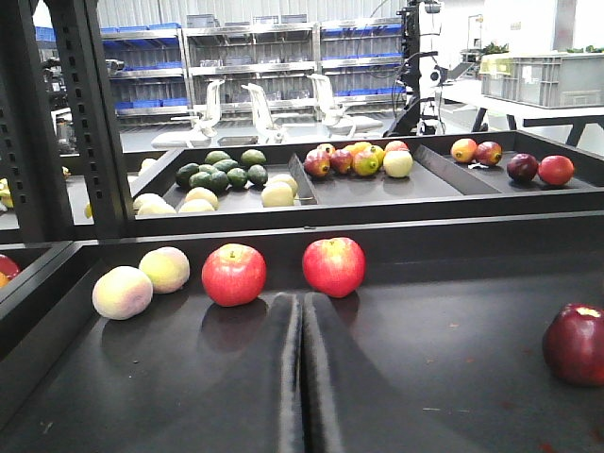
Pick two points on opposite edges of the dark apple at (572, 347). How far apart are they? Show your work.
Actual span: about 8.4 cm
Edges: (572, 303), (572, 383)
Span in pixels = 383 - 303 = 80 px
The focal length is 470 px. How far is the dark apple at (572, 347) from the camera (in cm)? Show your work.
Distance = focal length * actual span / span in pixels = 470 * 8.4 / 80 = 49.4 cm
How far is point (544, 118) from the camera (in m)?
1.914
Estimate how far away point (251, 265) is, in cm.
69.5
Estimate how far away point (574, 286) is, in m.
0.718
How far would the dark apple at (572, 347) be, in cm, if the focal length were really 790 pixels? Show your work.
Distance = focal length * actual span / span in pixels = 790 * 8.4 / 80 = 83.0 cm
